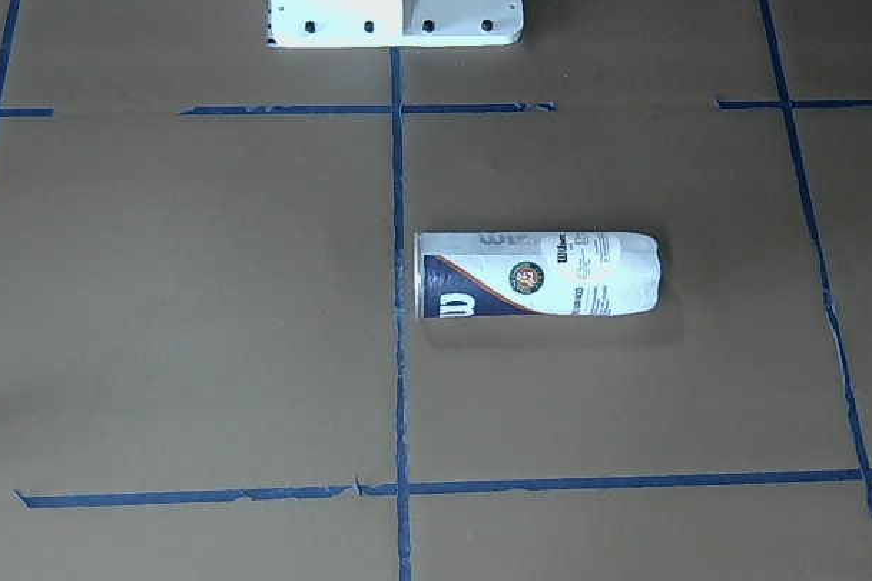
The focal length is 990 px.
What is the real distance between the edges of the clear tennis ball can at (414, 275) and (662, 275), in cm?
21.5
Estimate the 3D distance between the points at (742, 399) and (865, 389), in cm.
11.3
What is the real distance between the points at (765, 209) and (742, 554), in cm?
34.7
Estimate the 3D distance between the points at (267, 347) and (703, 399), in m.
0.39
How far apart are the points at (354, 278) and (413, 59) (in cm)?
26.3
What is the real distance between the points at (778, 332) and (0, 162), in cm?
75.3
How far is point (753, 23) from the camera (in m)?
1.06
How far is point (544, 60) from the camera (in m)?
1.02
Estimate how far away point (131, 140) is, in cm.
96.4
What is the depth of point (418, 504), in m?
0.82
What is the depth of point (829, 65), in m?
1.05
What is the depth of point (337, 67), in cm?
101.3
